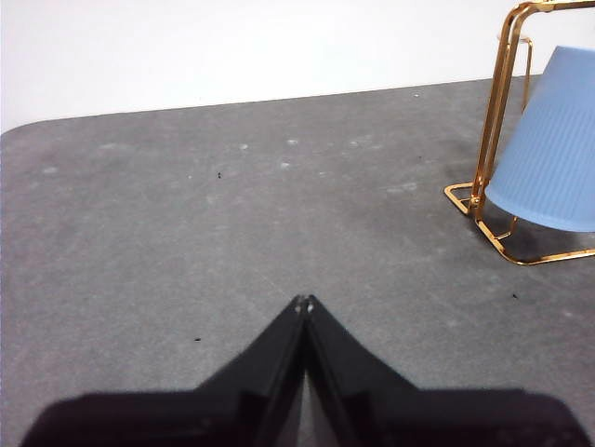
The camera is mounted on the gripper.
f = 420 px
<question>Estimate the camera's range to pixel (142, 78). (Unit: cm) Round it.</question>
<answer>67 centimetres</answer>
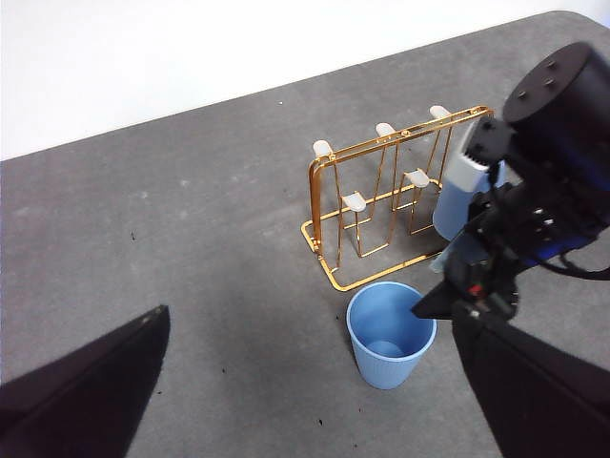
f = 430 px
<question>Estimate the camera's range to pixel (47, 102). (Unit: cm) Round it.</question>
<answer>71 centimetres</answer>
